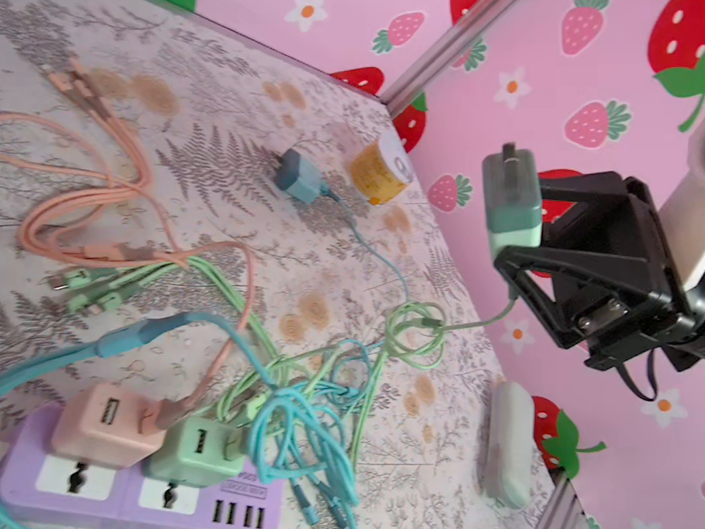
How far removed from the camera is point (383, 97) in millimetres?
898

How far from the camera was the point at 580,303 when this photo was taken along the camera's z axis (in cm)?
24.1

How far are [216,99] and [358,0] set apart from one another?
28.9 cm

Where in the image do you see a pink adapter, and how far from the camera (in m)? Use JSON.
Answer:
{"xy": [106, 423], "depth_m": 0.228}

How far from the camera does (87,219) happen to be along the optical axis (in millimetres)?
355

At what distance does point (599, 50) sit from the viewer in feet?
2.23

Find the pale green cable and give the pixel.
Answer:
(480,319)

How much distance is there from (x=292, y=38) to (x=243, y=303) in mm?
436

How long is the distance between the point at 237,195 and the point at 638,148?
583 millimetres

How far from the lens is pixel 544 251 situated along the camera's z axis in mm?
220

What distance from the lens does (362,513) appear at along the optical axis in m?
0.40

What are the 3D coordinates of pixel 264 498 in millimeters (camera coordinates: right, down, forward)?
(-61, 156, 311)

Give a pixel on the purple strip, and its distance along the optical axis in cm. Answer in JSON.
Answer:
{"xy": [138, 494], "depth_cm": 26.4}

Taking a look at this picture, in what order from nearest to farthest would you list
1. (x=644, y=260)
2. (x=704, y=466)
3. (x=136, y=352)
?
1. (x=644, y=260)
2. (x=136, y=352)
3. (x=704, y=466)

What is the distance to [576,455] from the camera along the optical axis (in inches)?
28.44

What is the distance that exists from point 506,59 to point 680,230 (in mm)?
633

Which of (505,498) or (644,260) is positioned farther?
(505,498)

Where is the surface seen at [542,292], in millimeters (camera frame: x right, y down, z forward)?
(109, 16, 240)

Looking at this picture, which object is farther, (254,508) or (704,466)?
(704,466)

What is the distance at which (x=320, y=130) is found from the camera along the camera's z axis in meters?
0.65
